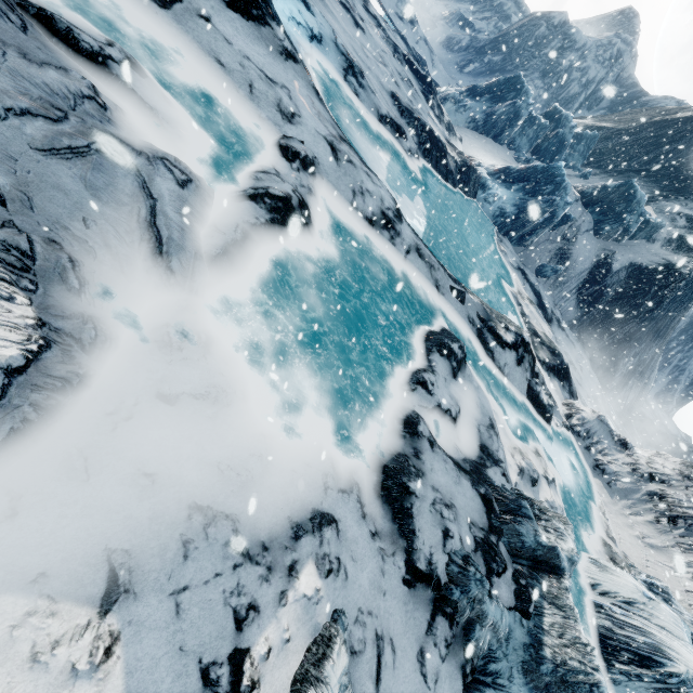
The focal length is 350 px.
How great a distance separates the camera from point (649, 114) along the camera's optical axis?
43.1 m

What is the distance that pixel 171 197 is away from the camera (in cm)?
410

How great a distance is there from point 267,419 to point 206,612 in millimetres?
1845

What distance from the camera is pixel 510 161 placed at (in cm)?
3491

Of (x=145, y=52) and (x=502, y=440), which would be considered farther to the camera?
(x=502, y=440)

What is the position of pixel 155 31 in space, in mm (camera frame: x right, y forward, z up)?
(-3135, 5684, 5160)

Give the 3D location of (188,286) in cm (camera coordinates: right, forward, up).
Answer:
(-178, 391, 68)

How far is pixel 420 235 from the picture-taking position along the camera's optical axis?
12.1 meters

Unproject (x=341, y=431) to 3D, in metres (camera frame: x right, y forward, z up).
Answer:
(-0.07, 4.93, -1.21)

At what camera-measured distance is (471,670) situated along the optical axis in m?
4.06

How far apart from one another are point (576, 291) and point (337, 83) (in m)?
28.0

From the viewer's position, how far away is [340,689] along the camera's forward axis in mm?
2820

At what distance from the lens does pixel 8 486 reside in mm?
2311

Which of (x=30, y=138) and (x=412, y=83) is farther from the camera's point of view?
(x=412, y=83)

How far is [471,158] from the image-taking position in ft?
100.0

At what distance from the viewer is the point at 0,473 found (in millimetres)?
2326

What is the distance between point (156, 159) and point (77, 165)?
40.1 inches

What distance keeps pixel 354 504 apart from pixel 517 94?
45718mm

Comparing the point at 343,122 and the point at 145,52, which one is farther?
the point at 343,122

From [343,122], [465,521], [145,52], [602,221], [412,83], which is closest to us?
[465,521]

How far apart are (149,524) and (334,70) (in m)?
15.0

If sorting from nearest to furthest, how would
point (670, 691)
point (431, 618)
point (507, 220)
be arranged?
point (431, 618) → point (670, 691) → point (507, 220)

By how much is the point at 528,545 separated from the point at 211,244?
6331mm
